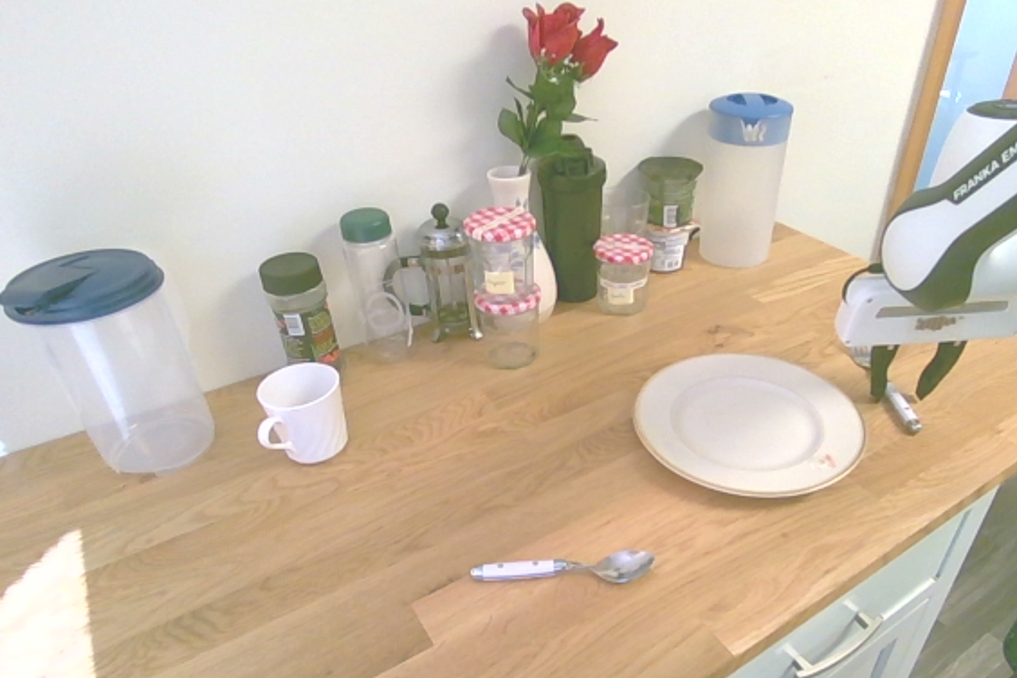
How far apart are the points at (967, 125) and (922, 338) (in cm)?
23.0
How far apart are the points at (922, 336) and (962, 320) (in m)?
0.041
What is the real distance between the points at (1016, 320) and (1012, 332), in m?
0.017
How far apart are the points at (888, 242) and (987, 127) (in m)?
0.127
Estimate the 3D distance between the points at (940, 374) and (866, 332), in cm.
12.7
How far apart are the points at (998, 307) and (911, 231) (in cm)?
24.7
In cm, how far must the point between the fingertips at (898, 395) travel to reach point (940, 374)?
5.4
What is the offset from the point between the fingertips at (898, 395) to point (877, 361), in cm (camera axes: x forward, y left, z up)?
-5.1, 4.8, 3.8
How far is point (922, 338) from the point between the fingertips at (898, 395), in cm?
10.5
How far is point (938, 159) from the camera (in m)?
0.642
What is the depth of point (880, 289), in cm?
71.6
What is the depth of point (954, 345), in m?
0.776
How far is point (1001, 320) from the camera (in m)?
0.745
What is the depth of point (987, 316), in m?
0.741
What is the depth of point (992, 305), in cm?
73.5
